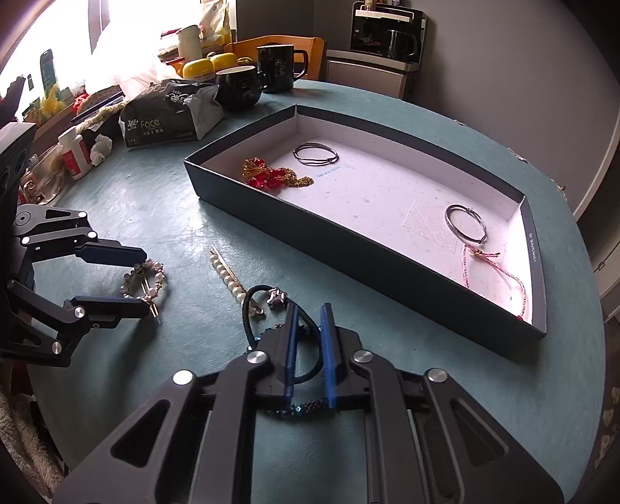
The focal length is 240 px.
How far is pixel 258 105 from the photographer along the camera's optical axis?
1.241ft

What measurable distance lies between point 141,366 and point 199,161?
17.2 cm

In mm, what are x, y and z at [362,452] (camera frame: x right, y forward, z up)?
(29, 88, -101)

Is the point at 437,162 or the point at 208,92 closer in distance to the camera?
the point at 437,162

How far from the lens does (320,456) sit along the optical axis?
88 mm

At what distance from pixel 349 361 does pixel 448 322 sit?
8.9cm

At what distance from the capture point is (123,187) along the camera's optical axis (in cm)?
22.6

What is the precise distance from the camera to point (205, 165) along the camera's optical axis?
19.6 cm

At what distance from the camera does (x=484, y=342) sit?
0.116 meters

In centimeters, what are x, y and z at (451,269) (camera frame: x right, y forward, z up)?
(10.9, 15.6, -1.1)

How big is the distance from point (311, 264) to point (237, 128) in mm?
265

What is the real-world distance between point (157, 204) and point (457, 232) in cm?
28.2

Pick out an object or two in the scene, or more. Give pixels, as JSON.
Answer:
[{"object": "black hair tie", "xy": [257, 306]}, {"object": "pill bottle", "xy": [76, 153]}, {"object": "pink cord bracelet", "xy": [492, 271]}, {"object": "gold-and-red chain", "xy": [271, 176]}]

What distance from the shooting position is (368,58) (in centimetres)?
77.2

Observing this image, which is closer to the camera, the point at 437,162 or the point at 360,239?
the point at 360,239

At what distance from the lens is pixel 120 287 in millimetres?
143

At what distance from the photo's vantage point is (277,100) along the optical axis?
15.68 inches

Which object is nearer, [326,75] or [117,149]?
[117,149]
